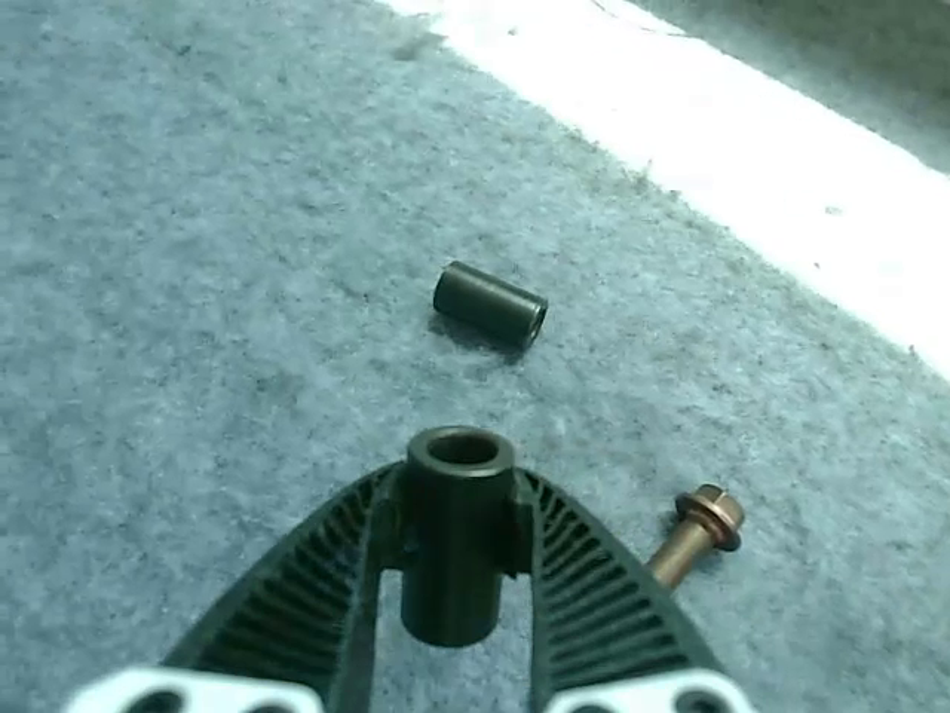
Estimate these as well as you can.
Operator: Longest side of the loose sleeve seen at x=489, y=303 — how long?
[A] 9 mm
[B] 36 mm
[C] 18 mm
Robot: B
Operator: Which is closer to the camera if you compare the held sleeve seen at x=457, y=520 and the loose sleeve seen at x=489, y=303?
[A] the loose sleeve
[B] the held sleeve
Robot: B
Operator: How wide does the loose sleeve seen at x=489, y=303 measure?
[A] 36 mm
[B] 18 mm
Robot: B
